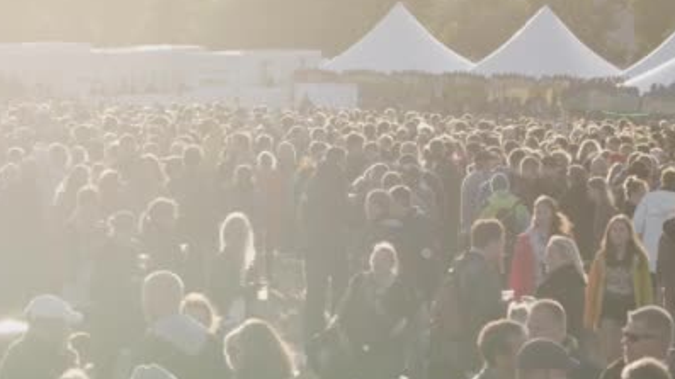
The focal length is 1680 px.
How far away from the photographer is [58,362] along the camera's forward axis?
8.79 m

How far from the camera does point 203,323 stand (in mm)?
9568

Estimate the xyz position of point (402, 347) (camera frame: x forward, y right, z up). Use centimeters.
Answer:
(1306, 50, -123)

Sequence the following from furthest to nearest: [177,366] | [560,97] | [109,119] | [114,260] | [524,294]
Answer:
1. [560,97]
2. [109,119]
3. [524,294]
4. [114,260]
5. [177,366]

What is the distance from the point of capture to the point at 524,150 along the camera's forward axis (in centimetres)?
1960

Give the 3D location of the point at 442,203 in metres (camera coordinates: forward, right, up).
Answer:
(18.84, 1.18, -0.15)

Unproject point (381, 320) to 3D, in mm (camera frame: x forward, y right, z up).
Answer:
(12740, 336, -996)

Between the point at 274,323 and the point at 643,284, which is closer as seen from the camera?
the point at 643,284

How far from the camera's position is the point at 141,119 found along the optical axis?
87.7 feet

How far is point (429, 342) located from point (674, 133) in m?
12.5

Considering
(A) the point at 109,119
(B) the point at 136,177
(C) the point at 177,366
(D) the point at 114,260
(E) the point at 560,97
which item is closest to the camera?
(C) the point at 177,366

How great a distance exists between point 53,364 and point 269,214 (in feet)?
36.3

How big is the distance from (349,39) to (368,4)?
2027 millimetres

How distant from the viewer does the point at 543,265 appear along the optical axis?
14.6 m

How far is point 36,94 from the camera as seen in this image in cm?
4502

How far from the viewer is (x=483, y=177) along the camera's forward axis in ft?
59.9

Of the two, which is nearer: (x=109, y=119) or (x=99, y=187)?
(x=99, y=187)

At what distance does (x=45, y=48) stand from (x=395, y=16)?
1202cm

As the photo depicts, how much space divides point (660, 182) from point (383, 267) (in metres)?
4.55

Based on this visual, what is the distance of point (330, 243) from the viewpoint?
16.6 meters

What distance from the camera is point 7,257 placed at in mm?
16481

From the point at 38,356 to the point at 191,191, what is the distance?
8.79m
